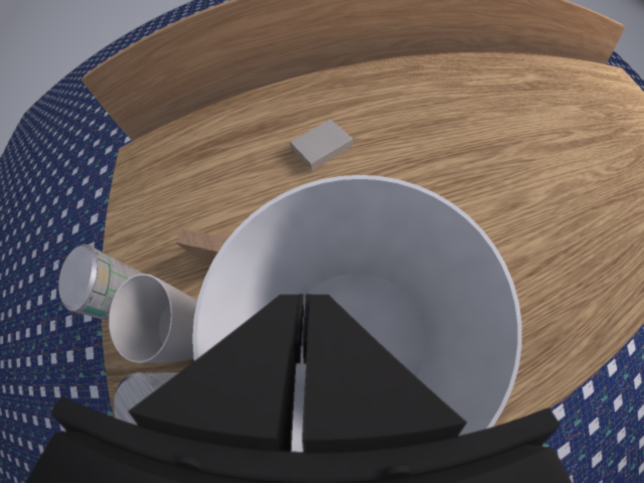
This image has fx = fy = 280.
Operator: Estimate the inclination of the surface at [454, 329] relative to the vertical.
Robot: 6 deg
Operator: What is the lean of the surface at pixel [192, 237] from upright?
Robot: 90 deg
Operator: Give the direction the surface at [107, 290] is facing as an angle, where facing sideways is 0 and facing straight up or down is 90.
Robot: 0 deg
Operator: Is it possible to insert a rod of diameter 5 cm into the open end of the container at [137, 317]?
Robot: yes
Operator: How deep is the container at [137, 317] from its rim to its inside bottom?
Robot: 8 cm
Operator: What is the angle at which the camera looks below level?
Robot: 67 deg
